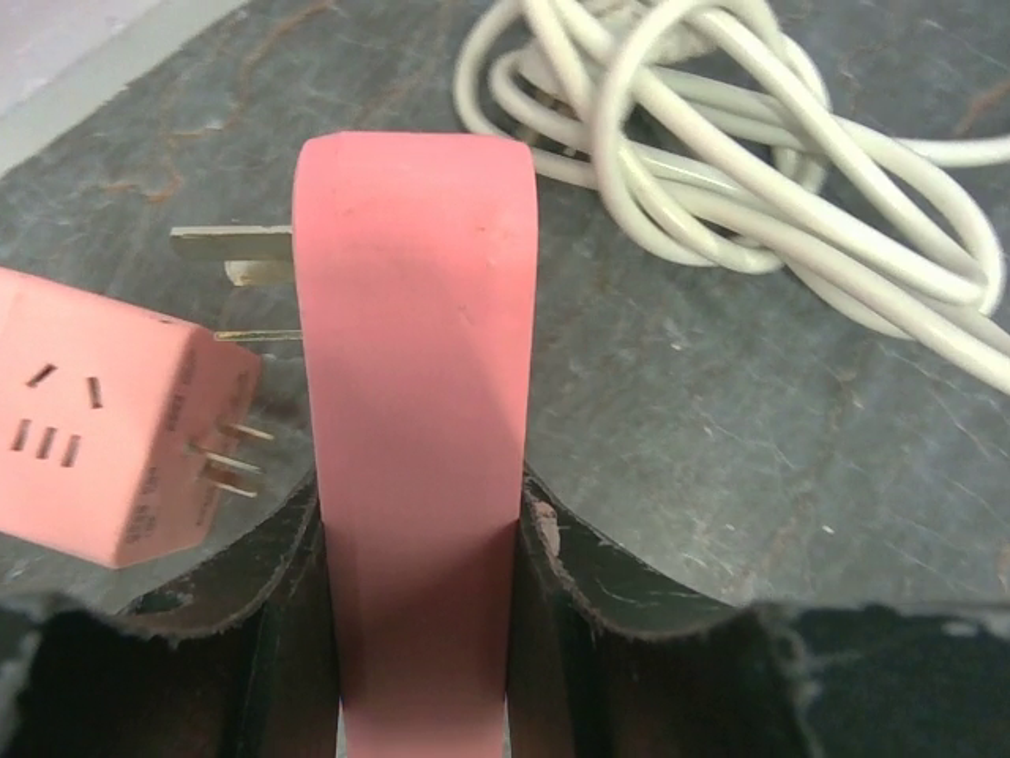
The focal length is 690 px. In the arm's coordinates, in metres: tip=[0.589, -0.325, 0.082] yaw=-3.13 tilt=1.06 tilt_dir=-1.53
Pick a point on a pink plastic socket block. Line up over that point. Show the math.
Pink plastic socket block: at (417, 302)
Where the gripper would land: (425, 466)
Gap right in the image ≈ 0.003 m
Gap up in the image ≈ 0.017 m
Image right, in the arm's axes = (cos(yaw), sin(yaw)) = (cos(-3.13), sin(-3.13)) = (-1.000, -0.012)
Image up, in the arm's axes = (-sin(yaw), cos(yaw)) = (0.012, -1.000)
Move = gap right · image right + gap up · image up = 0.003 · (-1.000, -0.012) + 0.017 · (0.012, -1.000) = (-0.003, -0.017) m
New position = tip + move = (0.589, -0.325) + (-0.003, -0.017) = (0.586, -0.342) m
Length of the move = √((-0.003)² + (-0.017)²) = 0.017 m
Lined up before moving (within 0.02 m)? 0.017 < 0.02, so yes
